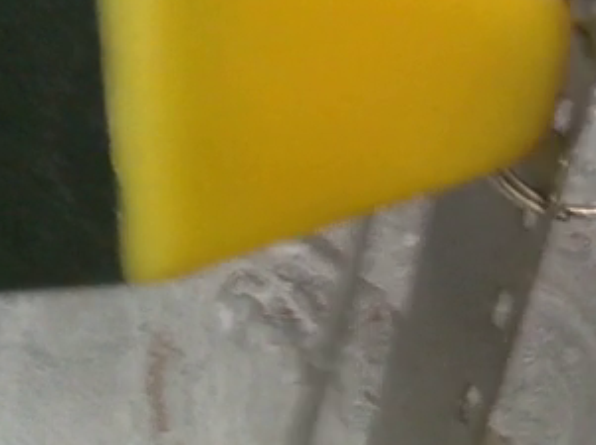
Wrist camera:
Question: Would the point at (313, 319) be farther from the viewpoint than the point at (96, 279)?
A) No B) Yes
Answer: B

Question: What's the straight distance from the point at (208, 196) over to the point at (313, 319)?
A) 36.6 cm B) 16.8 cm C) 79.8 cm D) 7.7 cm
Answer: A

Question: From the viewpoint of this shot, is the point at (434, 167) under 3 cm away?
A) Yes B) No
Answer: B

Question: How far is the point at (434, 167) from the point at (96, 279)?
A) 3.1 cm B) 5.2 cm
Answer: A

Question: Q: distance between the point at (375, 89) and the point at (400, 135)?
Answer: 0.5 cm

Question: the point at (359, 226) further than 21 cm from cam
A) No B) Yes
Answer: B

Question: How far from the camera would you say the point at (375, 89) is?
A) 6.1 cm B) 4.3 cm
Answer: A

